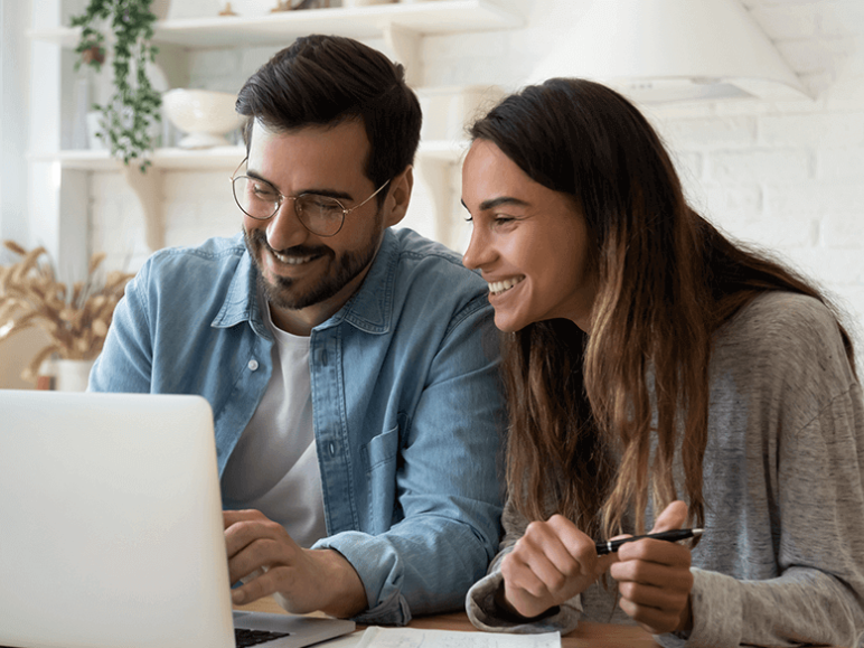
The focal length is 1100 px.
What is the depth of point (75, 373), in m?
2.637
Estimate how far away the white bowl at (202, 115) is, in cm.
262.1
